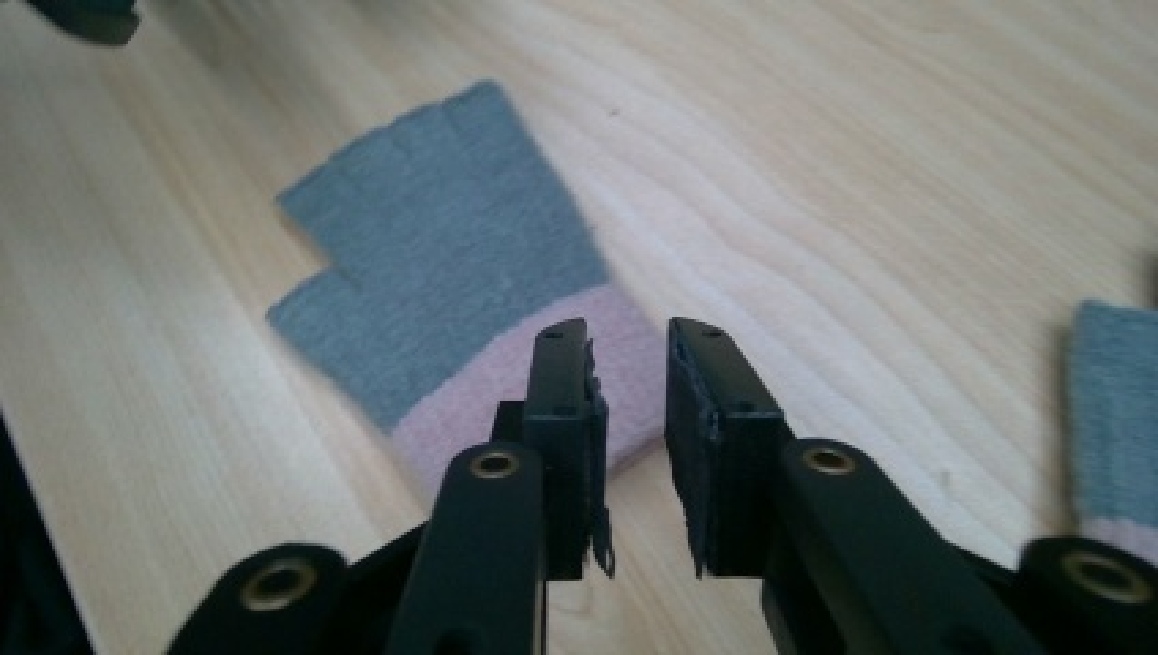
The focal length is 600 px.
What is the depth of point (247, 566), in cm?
5.8
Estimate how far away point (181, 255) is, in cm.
21.6
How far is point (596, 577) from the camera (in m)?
0.166
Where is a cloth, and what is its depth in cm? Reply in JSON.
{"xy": [435, 211], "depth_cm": 20.9}
